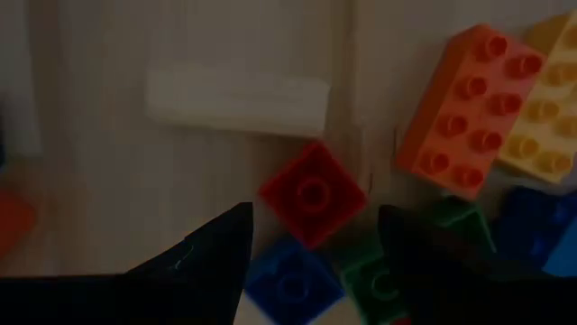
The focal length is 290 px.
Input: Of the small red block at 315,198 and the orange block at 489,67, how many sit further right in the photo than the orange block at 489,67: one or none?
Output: none
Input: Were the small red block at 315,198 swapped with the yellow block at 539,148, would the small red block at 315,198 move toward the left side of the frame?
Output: no
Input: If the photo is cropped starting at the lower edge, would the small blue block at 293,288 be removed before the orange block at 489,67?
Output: yes
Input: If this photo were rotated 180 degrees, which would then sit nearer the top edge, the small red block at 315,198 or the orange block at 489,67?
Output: the small red block
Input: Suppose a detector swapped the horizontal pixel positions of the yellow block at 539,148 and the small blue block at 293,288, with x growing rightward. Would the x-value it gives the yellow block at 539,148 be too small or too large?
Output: too small
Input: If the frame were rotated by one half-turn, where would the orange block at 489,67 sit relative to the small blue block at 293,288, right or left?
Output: left
